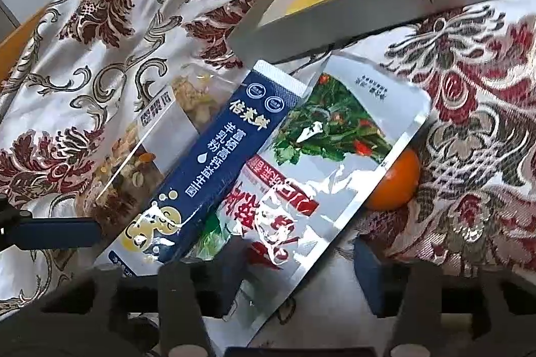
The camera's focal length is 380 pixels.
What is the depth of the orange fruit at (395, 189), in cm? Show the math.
True size ≈ 2.9 cm
Endpoints: (380, 210), (418, 158)
Size in the image = √((418 − 380)² + (210 − 158)²) = 64 px
Depth = focal length × true size ÷ size in the image = 380 × 2.9 ÷ 64 = 17.2 cm
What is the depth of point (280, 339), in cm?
14.5
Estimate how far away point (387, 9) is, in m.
0.238
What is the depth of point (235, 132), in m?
0.224
